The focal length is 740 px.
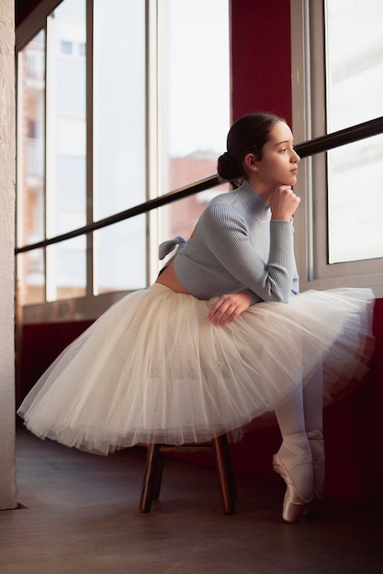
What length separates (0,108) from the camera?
2.04 meters

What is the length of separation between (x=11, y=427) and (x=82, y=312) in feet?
6.60

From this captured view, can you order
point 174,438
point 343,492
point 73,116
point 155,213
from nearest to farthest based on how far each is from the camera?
point 174,438 < point 343,492 < point 155,213 < point 73,116

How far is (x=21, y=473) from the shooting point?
8.30 feet

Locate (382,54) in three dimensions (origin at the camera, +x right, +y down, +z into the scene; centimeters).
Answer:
(53, -65, 207)

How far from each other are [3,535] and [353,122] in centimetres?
147

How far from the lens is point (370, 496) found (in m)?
1.96

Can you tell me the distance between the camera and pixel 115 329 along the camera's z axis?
189cm

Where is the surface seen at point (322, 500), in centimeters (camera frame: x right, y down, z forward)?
(36, 58, 202)

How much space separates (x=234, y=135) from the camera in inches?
75.4

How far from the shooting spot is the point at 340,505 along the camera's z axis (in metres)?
1.95

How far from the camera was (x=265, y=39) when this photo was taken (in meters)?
2.48

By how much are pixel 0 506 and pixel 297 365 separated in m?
0.89

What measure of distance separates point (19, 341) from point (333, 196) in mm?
2561

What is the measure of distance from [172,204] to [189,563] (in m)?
2.21

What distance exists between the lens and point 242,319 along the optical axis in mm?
1764

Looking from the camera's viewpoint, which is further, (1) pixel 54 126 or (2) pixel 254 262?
(1) pixel 54 126

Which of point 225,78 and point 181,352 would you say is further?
point 225,78

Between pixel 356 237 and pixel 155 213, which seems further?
pixel 155 213

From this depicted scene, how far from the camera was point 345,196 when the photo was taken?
2.20 meters

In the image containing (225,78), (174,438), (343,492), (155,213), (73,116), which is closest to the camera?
(174,438)

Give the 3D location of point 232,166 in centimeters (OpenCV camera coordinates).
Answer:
(11, -31, 192)

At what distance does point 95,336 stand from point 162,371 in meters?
0.29
